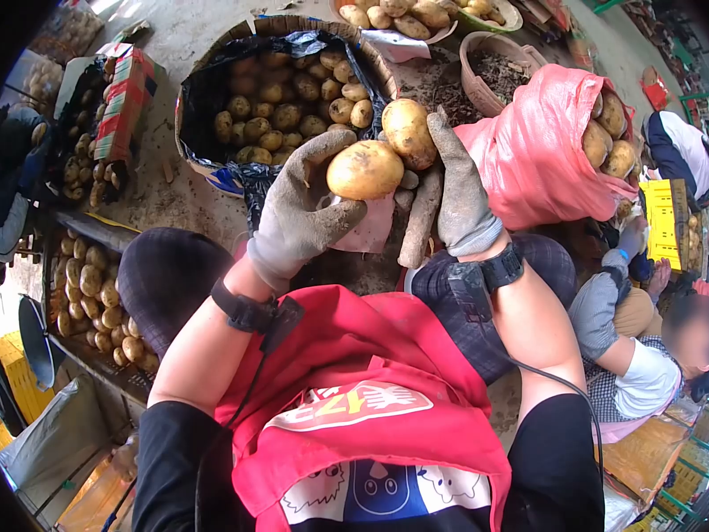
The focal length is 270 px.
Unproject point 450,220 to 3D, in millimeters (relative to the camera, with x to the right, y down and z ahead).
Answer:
(98, -48, 265)

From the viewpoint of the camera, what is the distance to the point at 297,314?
0.992 ft

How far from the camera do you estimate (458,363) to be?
373mm

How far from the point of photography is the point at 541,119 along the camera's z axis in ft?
1.050

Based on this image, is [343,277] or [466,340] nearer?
[466,340]

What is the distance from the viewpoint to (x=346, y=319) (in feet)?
1.409

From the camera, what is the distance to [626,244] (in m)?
0.423

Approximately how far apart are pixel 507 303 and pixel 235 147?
703 millimetres

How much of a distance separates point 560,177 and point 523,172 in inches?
4.01

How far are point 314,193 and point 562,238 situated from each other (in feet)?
3.045

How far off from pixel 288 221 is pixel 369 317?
0.237m

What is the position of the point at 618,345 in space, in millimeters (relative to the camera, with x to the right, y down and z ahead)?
(553, 159, 349)

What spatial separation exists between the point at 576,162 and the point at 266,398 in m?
0.571

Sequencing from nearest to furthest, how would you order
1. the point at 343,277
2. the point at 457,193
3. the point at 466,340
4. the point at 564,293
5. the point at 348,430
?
the point at 348,430 → the point at 457,193 → the point at 564,293 → the point at 466,340 → the point at 343,277

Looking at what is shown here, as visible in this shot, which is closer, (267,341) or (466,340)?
(267,341)

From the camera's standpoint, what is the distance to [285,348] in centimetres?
40.6

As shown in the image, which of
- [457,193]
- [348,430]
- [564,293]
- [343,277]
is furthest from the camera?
[343,277]

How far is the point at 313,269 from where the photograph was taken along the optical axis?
0.692 m

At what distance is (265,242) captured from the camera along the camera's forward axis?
10.08 inches

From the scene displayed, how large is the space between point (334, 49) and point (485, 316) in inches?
27.06

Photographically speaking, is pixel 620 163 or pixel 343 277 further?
pixel 343 277

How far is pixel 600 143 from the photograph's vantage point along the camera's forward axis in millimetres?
233

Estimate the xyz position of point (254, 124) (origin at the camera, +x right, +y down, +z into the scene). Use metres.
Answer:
(-0.250, -0.351, 0.576)
